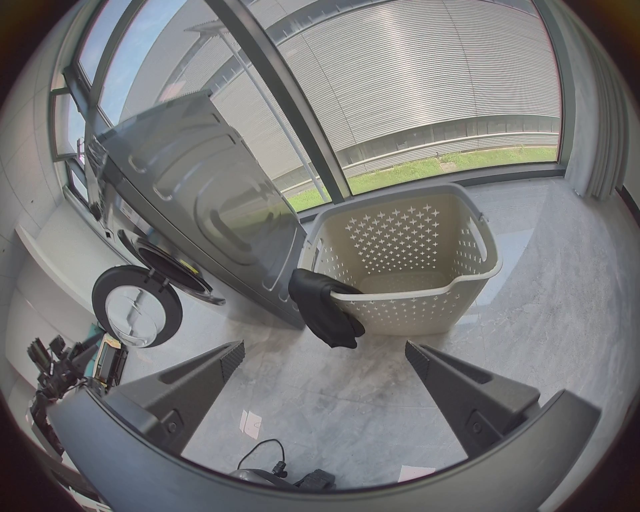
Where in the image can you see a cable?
(280, 467)

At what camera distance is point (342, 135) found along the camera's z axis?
755 millimetres

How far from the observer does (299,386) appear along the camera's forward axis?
524 mm

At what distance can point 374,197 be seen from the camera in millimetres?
409

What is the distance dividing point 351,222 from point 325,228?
0.078 meters

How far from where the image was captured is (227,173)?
1.379ft

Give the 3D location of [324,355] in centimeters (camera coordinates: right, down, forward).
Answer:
(1.2, 36.0, 56.8)

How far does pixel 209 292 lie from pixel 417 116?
1142 millimetres

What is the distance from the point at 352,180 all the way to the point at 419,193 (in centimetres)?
65.3

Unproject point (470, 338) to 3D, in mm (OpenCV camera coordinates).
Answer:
(445, 247, 380)

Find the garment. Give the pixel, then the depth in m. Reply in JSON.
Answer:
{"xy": [324, 309], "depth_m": 0.319}

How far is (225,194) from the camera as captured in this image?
0.411 metres

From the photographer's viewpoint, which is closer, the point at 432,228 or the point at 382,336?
the point at 432,228

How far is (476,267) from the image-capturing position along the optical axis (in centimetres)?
28.1

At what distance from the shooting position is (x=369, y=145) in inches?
30.40

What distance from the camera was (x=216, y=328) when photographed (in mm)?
920

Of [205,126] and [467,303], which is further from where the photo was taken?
[205,126]

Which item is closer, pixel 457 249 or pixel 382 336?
pixel 457 249

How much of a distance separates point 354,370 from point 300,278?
1.273 feet
